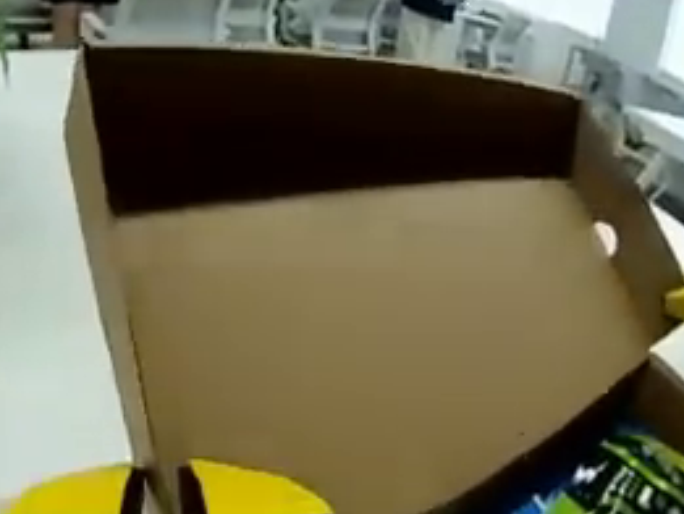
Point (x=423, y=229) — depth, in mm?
247
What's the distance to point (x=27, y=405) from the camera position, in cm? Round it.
25
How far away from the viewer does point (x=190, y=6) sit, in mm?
1936
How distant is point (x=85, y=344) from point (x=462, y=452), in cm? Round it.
23
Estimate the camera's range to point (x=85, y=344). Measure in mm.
303
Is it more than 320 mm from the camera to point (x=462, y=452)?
No
